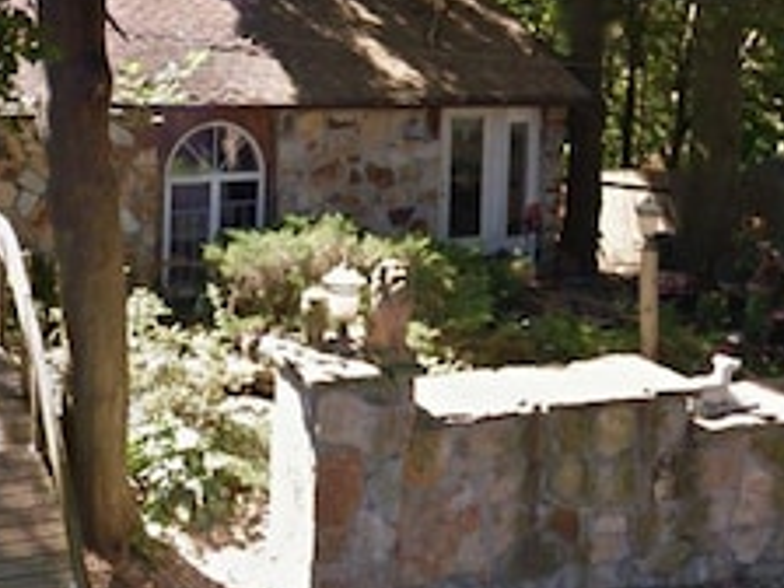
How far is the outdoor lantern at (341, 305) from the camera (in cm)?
644.9
